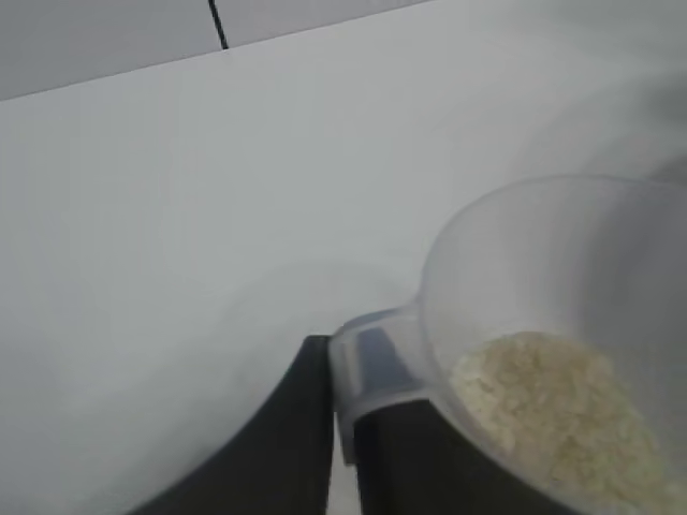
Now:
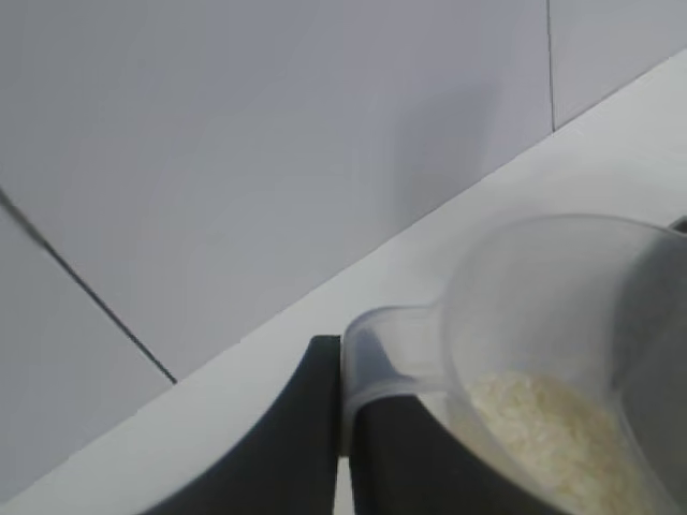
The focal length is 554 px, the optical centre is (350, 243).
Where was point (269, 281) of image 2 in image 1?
out of view
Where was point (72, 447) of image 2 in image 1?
[91, 74]
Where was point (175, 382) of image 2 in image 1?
[221, 48]
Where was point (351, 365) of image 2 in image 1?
on the gripper
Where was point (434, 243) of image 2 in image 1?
out of view
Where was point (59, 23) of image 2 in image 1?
out of view
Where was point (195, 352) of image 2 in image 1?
[254, 17]
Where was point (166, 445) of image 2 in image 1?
[195, 100]
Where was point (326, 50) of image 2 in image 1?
out of view
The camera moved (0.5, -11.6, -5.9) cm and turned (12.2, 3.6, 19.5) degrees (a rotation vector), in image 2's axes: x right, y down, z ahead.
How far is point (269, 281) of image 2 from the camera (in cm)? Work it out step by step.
Match in image 1: out of view, so can't triangulate
Depth ~ 42.1 cm
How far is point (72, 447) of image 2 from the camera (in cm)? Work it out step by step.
Match in image 1: (91, 74)
Lens distortion: small
With the camera's turn undone = (91, 74) rotated by (-12.2, -3.6, -19.5) degrees = (32, 293)
Shift in y = 293 - 447 = -154 px
Pixels from centre = 293 - 243 = 50 px
Depth = (focal length * move down - pixels from centre * move ahead) / shift = (554 * (-11.6) - 50 * (-5.9)) / (-154) = (-6426.4 - (-295)) / (-154) = -6131.4 / (-154) = 39.8 cm
